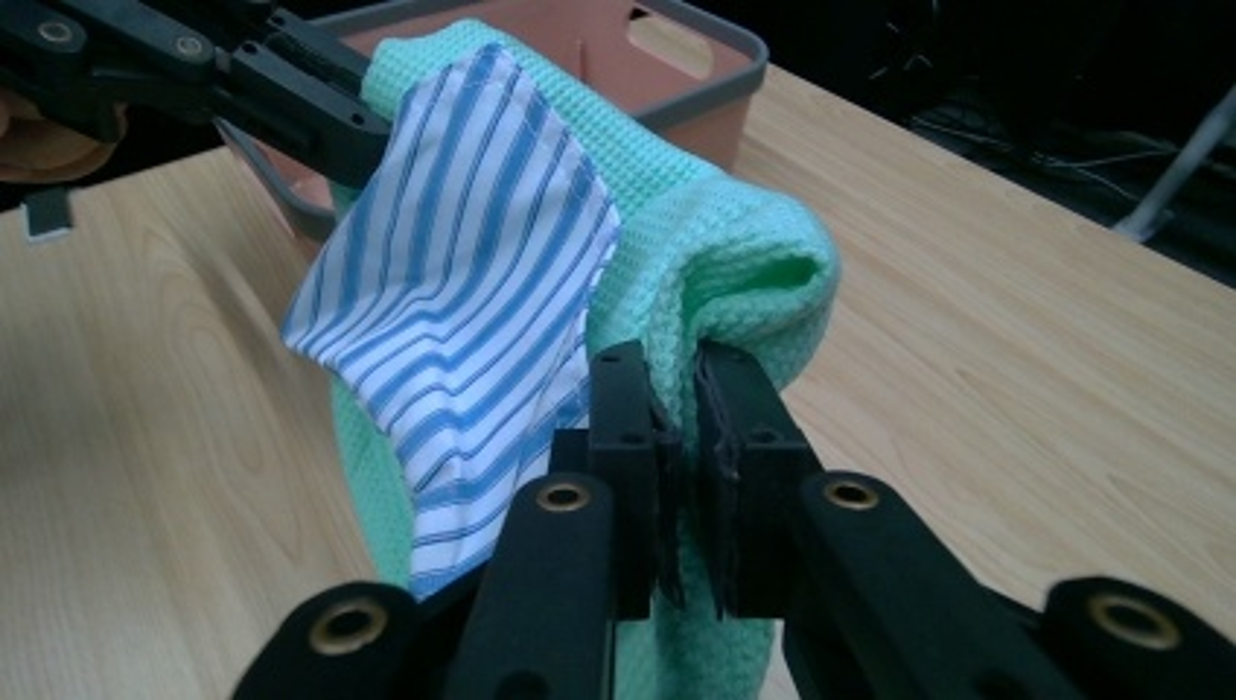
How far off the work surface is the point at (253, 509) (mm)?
The point at (253, 509) is 0 mm above the work surface.
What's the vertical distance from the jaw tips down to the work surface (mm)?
To bring its tips level with the work surface, the hand must descend 152 mm.
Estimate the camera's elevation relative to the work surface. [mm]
The camera is 240 mm above the work surface.
